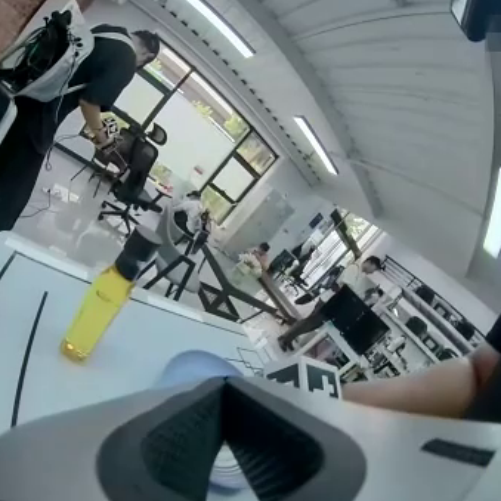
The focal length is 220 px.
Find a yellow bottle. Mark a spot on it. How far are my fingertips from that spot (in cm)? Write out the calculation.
Where the fingertips would meet: pixel (238, 371), depth ≈ 11.0 cm
Yellow bottle: pixel (110, 291), depth ≈ 23.2 cm
Ahead = object depth − fingertip depth = 23.2 − 11.0 = 12.2 cm
Right of the fingertips ≈ -13.4 cm
Down from the fingertips ≈ -2.8 cm
Total distance = √(ahead² + right² + down²) = √(12.2² + (-13.4)² + (-2.8)²) = 18.3 cm
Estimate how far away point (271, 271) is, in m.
4.851
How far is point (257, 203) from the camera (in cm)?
433.7
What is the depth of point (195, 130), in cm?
375.2
